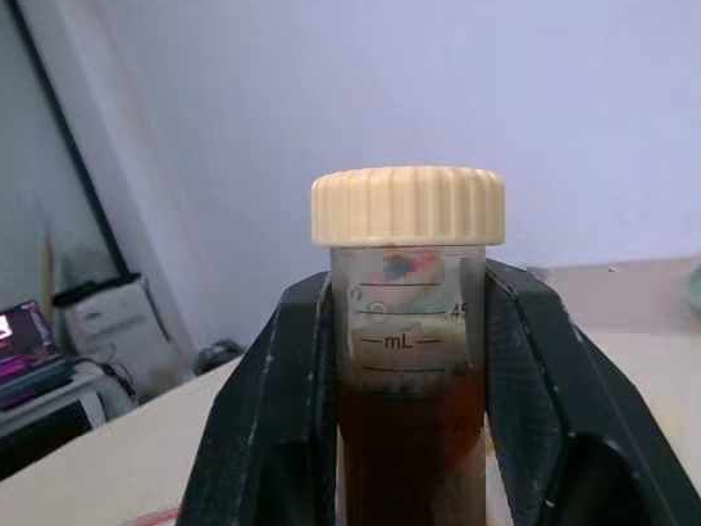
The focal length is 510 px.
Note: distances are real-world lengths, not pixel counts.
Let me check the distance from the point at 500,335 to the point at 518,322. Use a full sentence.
The point at 500,335 and the point at 518,322 are 8 mm apart.
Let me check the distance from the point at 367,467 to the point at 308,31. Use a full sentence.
The point at 367,467 and the point at 308,31 are 875 mm apart.
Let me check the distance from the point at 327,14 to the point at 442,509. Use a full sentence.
The point at 327,14 and the point at 442,509 are 849 mm apart.
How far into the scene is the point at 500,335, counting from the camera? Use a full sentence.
Relative to the camera, the point at 500,335 sits at a depth of 80 mm.
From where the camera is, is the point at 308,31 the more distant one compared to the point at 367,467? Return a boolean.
true
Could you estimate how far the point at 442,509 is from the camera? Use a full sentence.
Relative to the camera, the point at 442,509 sits at a depth of 82 mm.
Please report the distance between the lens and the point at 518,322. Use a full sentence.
The point at 518,322 lies at roughly 73 mm from the camera.
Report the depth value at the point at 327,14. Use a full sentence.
Measured from the camera, the point at 327,14 is 805 mm away.
